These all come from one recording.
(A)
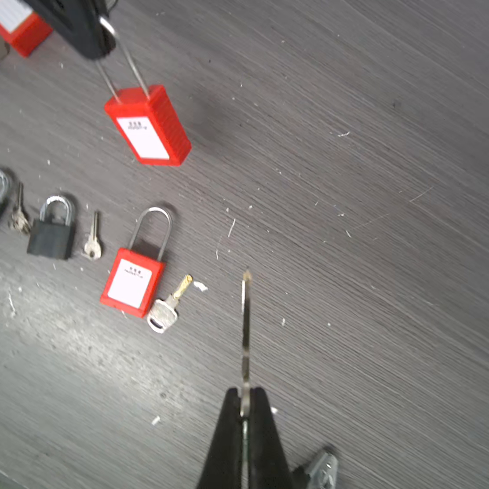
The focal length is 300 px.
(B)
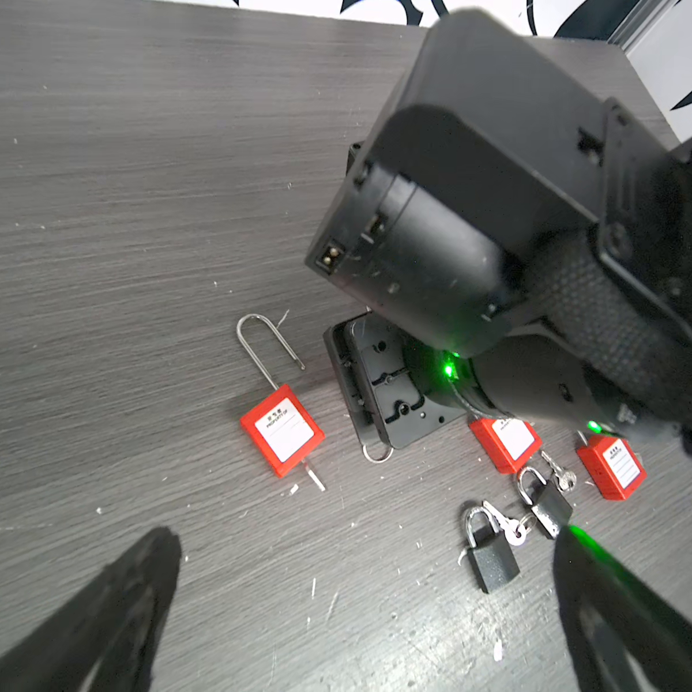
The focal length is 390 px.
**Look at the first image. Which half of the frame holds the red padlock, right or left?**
left

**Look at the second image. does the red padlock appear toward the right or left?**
right

